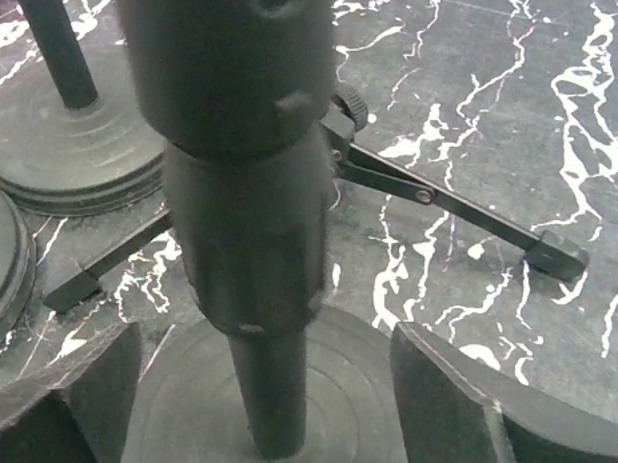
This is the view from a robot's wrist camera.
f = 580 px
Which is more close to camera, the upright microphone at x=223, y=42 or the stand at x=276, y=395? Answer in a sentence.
I'd say the upright microphone.
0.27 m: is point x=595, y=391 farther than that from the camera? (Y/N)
N
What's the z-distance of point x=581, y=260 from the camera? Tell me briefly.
Close to 0.23 m.
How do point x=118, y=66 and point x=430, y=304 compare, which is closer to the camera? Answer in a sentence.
Point x=430, y=304 is nearer.
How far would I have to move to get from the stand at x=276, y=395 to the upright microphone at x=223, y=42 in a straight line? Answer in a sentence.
It's about 0.10 m.
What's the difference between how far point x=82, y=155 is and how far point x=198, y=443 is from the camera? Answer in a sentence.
Point x=82, y=155 is farther by 0.06 m.
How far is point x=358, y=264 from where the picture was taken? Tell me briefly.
Looks like 0.24 m.
